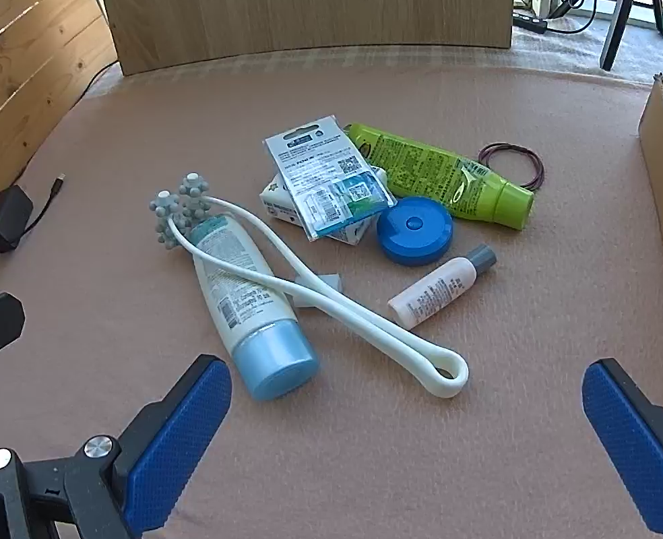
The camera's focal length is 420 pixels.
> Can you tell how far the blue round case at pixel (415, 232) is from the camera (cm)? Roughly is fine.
26
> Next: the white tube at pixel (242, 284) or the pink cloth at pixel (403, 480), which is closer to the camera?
pink cloth
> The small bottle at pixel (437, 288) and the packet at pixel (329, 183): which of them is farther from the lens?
packet
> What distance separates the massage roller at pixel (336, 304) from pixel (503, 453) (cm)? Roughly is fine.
12
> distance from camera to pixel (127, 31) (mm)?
480
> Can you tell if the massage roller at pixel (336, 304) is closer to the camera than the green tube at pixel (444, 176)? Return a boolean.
True
